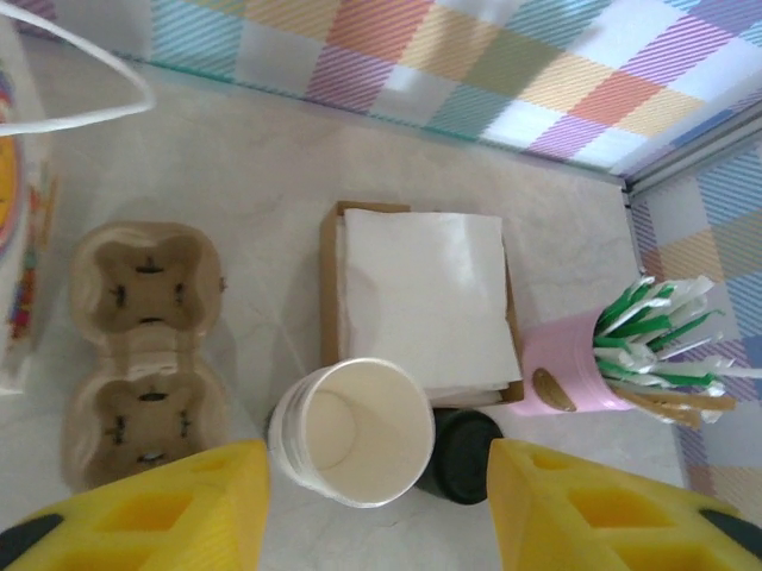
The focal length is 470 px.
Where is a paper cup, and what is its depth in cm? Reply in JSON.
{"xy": [350, 431], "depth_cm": 38.9}
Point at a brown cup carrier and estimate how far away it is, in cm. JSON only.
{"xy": [149, 409], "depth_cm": 37.9}
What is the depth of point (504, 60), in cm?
55.2
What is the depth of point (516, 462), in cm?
7.8
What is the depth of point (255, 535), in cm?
8.5
